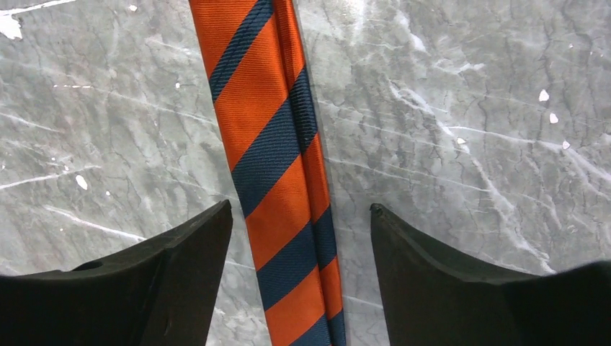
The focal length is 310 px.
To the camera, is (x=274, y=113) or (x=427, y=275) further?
(x=274, y=113)

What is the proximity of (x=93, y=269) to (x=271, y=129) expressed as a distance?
0.082 metres

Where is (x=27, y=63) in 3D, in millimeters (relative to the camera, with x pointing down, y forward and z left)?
(-53, 150, 138)

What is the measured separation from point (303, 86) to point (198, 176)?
0.071m

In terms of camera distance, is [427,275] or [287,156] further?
[287,156]

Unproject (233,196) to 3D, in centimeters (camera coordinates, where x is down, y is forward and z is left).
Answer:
(1.3, 16.0, 4.0)

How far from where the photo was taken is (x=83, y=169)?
0.166m

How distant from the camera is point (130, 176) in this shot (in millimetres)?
164

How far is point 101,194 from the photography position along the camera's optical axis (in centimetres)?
17.1

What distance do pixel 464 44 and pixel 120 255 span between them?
14.1 centimetres

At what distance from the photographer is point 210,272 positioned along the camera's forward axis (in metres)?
0.122

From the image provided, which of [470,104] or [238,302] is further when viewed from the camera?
[238,302]

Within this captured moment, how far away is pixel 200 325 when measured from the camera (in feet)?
0.363

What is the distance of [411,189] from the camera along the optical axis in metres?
0.147

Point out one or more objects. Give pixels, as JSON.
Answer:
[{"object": "tie", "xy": [277, 179]}]

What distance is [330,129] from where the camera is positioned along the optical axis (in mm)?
142

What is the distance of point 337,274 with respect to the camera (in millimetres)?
165

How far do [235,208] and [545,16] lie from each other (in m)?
0.157
